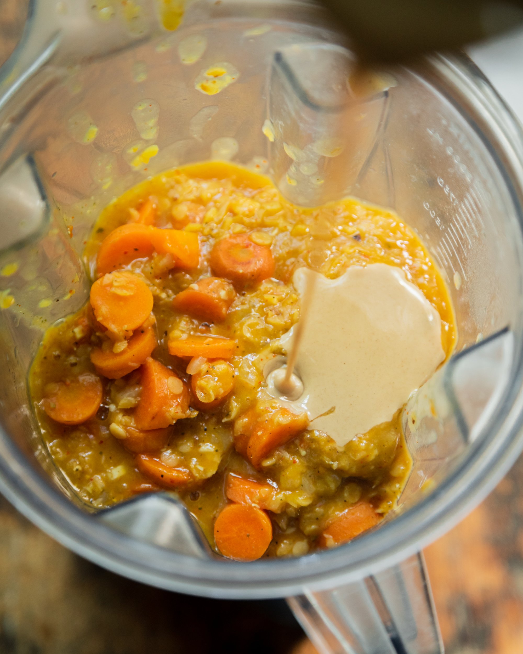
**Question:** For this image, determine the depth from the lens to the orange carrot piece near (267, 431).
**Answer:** 24.1 cm.

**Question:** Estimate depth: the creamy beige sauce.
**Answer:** 25.5 cm.

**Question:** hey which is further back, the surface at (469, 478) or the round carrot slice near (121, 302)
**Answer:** The round carrot slice near (121, 302).

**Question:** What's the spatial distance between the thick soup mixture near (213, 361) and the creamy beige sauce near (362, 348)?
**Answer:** 4.3 cm.

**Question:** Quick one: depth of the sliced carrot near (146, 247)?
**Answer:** 26.8 cm.

